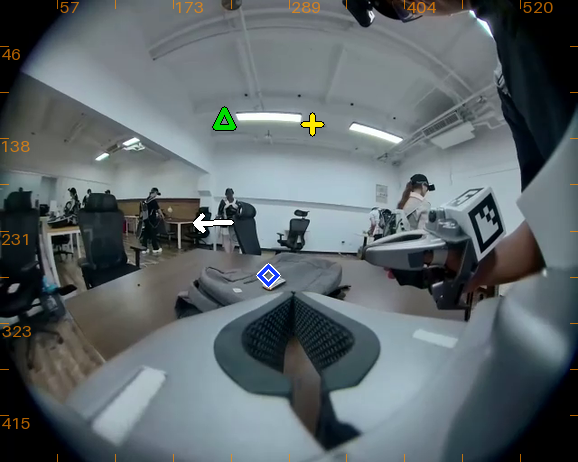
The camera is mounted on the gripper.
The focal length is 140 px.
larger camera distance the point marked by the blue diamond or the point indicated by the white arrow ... the point indicated by the white arrow
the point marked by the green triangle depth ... 2.46 m
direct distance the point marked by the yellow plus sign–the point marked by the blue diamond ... 3.43 m
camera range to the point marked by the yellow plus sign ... 2.69 m
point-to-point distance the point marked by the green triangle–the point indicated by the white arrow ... 2.71 m
